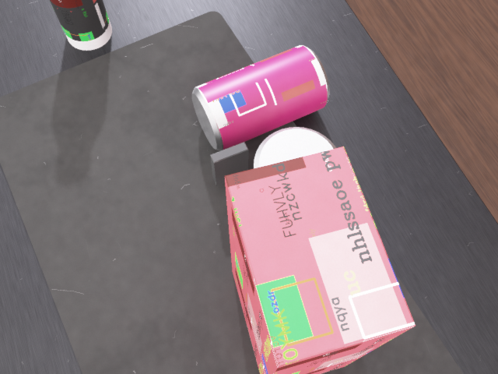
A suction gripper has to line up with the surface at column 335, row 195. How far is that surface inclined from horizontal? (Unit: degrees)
0
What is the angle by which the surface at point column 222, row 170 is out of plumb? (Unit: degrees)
0
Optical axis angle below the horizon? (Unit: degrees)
65
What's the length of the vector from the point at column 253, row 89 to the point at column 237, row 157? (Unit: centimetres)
6.4
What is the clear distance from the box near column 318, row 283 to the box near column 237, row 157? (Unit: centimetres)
8.6
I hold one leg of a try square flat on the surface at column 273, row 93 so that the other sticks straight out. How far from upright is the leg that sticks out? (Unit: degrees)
32
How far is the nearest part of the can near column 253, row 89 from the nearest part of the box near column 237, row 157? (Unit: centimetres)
1.2
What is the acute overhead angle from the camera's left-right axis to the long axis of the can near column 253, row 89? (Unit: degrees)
26
